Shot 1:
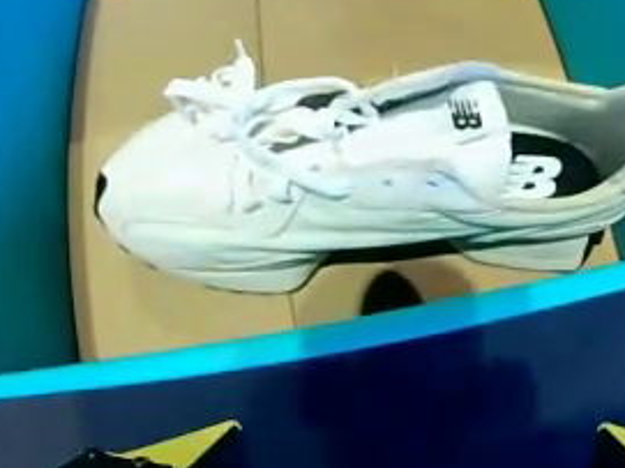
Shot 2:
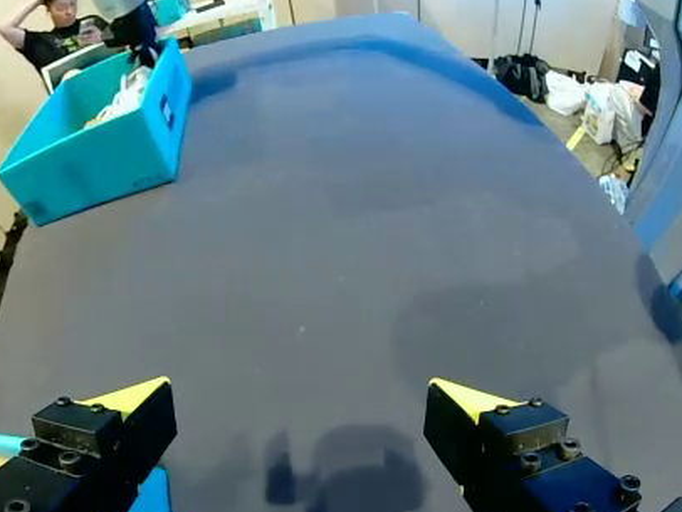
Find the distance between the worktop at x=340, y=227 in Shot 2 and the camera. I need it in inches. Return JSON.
{"result_in": 16.6}
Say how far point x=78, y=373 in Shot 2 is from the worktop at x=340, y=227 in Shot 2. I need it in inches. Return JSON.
{"result_in": 14.3}
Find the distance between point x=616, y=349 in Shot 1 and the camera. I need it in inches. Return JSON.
{"result_in": 10.3}
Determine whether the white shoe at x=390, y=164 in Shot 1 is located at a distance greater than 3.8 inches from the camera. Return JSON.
{"result": true}
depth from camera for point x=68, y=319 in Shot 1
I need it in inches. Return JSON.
{"result_in": 11.1}
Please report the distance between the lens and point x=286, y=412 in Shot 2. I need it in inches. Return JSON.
{"result_in": 11.7}
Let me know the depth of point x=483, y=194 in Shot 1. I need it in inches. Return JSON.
{"result_in": 6.9}
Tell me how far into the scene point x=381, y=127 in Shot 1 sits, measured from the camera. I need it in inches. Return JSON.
{"result_in": 7.9}
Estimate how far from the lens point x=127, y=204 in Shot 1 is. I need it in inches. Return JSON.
{"result_in": 9.2}
